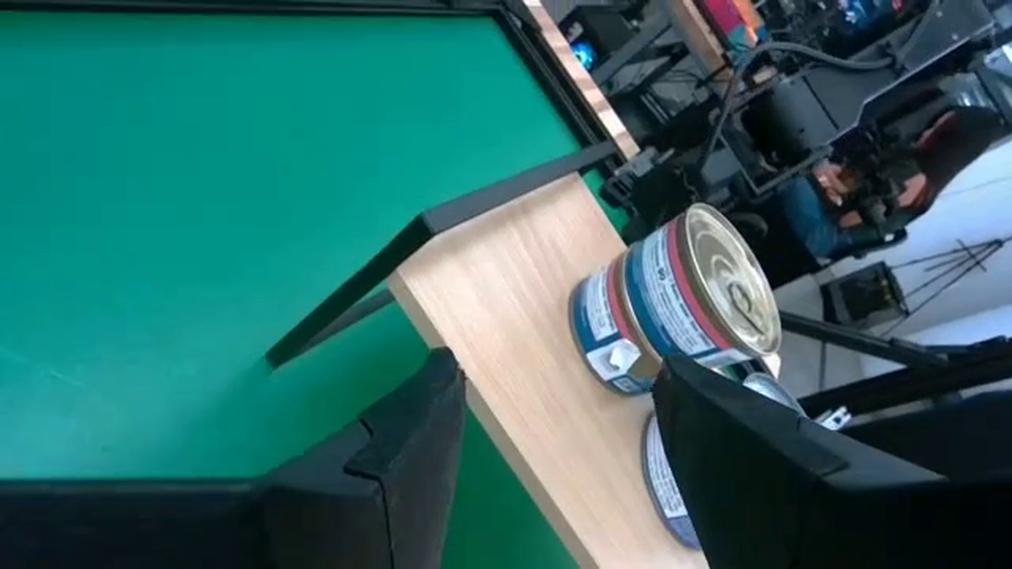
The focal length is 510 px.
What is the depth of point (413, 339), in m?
0.42
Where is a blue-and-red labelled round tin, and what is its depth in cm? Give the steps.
Location: (623, 362)
Edge pixels: (591, 276), (632, 394)
Size in pixels = √((632 - 591)² + (394 - 276)²) = 125 px
True size ≈ 7.1 cm
Distance = focal length · true size / size in pixels = 510 · 7.1 / 125 = 29.0 cm
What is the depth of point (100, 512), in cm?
3.5
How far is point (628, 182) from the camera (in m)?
0.70
